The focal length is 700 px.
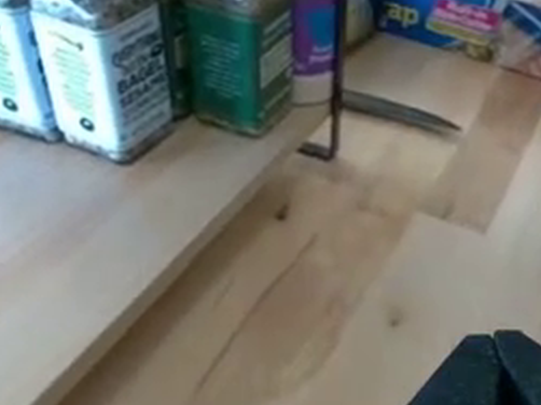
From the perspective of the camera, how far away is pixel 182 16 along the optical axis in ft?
1.22

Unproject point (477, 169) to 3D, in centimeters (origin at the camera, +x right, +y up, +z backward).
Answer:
(13.6, 2.3, -44.7)

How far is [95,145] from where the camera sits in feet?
1.23

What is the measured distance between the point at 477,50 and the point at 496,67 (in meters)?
0.02

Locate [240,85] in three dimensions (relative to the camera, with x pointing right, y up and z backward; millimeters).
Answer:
(-13, 60, -374)

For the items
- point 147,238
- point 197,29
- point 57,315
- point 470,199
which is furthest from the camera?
point 470,199

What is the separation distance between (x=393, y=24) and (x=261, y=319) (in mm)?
329

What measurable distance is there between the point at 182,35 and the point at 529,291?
227 millimetres

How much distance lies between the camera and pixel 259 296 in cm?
36.6

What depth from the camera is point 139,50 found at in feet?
1.16

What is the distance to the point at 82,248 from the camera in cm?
33.3

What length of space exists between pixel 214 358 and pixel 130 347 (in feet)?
0.13

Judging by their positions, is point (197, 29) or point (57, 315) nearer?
point (57, 315)

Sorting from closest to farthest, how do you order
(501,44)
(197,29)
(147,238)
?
(147,238) < (197,29) < (501,44)

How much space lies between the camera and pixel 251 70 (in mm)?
367

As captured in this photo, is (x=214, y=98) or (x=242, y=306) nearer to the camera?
(x=242, y=306)

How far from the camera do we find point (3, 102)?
15.13 inches

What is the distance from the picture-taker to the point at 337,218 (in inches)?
16.19

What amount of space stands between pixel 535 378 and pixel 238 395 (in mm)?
253

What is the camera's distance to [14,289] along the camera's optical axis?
12.43 inches

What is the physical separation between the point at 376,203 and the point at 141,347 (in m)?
0.16

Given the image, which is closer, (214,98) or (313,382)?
(313,382)

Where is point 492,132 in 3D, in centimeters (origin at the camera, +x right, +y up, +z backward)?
(15.7, 5.0, -48.0)
